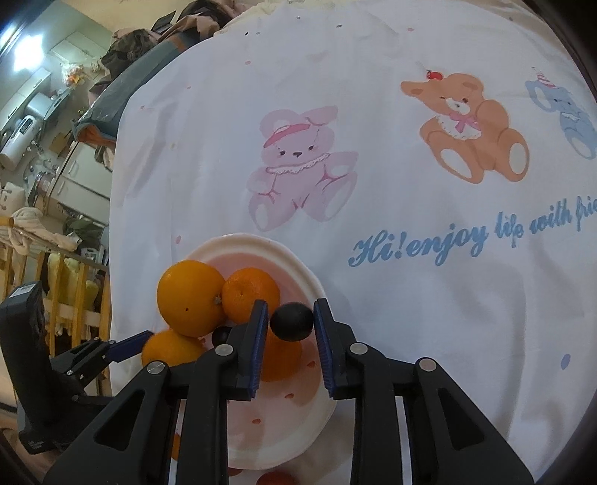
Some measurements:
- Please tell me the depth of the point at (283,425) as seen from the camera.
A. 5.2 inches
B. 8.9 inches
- A. 5.2 inches
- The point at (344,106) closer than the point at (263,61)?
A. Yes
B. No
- A. Yes
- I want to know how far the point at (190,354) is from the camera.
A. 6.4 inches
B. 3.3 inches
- A. 6.4 inches
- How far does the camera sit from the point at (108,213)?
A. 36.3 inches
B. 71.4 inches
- B. 71.4 inches
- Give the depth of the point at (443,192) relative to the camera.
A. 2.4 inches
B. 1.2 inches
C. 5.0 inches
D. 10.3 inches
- C. 5.0 inches
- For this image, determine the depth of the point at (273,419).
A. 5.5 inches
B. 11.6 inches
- A. 5.5 inches
